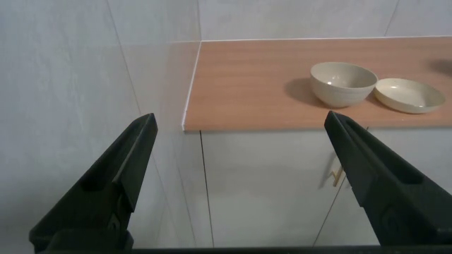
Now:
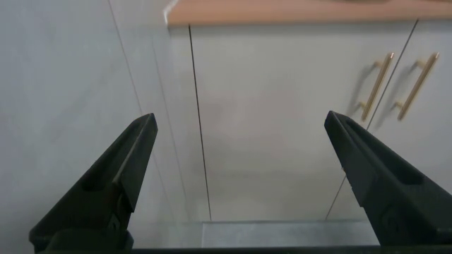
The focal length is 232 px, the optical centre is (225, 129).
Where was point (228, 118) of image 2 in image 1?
[229, 183]
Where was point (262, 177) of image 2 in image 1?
[257, 218]
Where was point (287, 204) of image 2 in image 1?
[279, 236]
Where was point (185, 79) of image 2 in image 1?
[196, 161]
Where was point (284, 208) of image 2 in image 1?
[276, 238]
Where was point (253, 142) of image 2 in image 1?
[248, 197]
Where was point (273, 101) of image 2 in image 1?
[264, 173]
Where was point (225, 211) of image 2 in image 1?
[227, 240]
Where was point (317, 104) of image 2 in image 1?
[298, 173]
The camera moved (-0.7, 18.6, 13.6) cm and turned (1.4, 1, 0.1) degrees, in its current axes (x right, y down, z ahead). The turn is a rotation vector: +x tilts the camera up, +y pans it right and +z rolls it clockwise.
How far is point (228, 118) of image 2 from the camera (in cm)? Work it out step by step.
Match in image 1: (229, 183)
Lens distortion: small
Corrected for the turn = (229, 183) rotated by (-1.4, -1, -0.1) degrees = (225, 189)
Disparity in y = 189 - 118 = 71 px
Pixels from centre = 189 - 129 = 60 px
Depth = (focal length · move down - pixels from centre · move ahead) / disparity = (232 · 18.6 - 60 · 13.6) / 71 = (4315.2 - 816) / 71 = 3499.2 / 71 = 49.3 cm
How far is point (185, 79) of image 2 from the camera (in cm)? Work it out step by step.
Match in image 1: (196, 161)
Lens distortion: small
Corrected for the turn = (196, 161) rotated by (-1.4, -1, -0.1) degrees = (192, 167)
Disparity in y = 167 - 79 = 88 px
Pixels from centre = 167 - 129 = 38 px
Depth = (focal length · move down - pixels from centre · move ahead) / disparity = (232 · 18.6 - 38 · 13.6) / 88 = (4315.2 - 516.8) / 88 = 3798.4 / 88 = 43.2 cm
